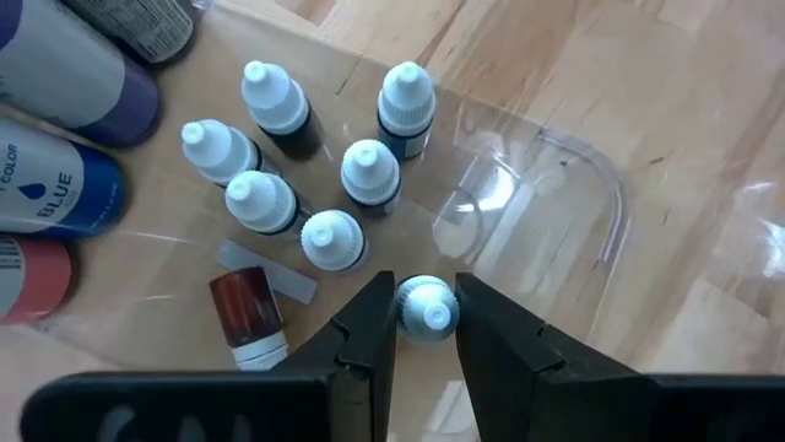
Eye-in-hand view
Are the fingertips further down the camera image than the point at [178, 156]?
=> yes
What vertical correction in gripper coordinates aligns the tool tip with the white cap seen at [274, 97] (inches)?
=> up: 2.0
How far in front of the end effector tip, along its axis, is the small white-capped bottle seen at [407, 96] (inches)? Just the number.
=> 0.9
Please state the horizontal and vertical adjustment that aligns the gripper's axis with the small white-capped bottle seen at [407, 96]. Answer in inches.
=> left: 0.3; up: 2.0
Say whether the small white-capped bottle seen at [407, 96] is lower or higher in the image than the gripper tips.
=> higher
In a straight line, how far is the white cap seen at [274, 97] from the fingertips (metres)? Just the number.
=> 0.072
